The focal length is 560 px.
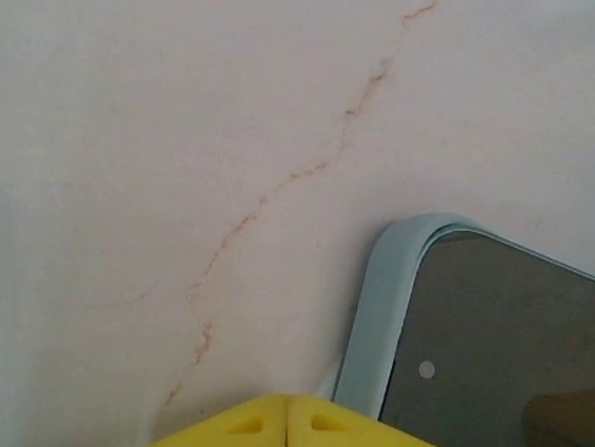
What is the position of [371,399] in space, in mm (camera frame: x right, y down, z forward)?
(12, 30, 96)

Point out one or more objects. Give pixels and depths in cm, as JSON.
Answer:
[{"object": "pale blue phone case", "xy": [368, 301], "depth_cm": 10.4}, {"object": "counter", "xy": [106, 88], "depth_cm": 8.3}]

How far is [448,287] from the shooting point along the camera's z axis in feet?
0.357

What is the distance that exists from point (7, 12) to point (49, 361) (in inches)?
1.91

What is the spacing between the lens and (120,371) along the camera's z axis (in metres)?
0.082

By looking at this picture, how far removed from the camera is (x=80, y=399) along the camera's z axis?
78mm

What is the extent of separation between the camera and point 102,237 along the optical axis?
82mm

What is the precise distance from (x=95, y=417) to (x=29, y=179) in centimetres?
3.5

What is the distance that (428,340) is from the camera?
0.105m

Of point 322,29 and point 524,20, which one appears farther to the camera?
point 524,20

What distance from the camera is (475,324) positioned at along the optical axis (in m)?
0.113

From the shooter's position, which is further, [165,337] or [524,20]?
[524,20]

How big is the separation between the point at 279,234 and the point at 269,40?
0.114 feet

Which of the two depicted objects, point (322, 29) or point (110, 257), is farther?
point (322, 29)

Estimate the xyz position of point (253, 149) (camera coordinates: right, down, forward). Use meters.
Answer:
(-0.008, -0.013, 0.098)

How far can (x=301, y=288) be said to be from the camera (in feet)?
0.333

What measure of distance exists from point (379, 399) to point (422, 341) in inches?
0.58

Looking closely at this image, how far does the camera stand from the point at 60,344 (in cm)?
7.7
